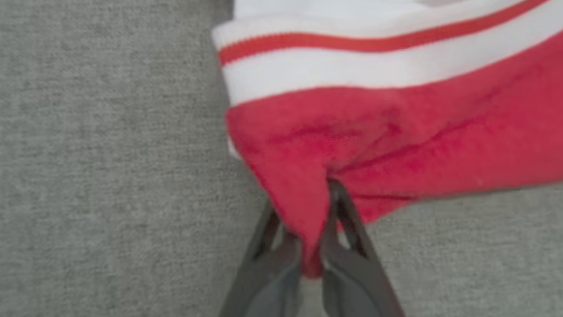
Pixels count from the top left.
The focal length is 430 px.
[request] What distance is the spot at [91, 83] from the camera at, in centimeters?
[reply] 12.4
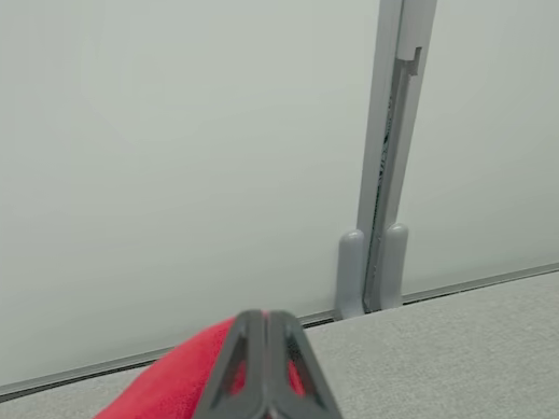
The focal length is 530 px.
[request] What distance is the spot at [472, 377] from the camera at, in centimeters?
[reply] 41.1
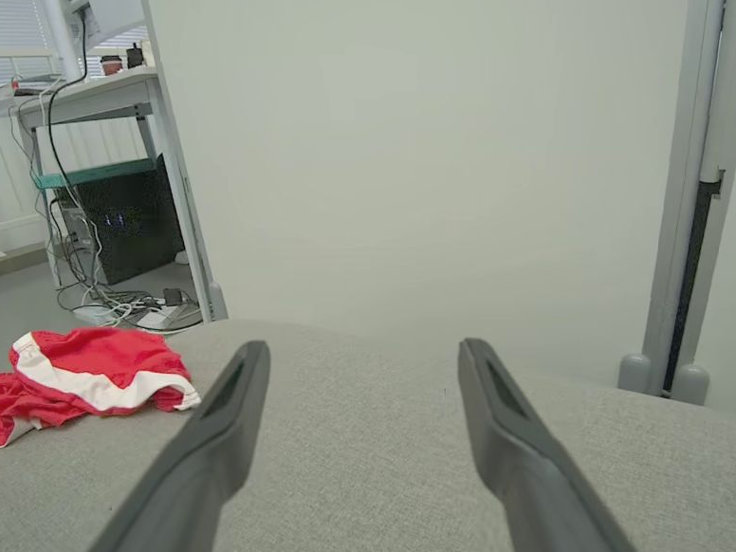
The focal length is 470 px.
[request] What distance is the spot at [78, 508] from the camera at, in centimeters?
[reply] 30.7
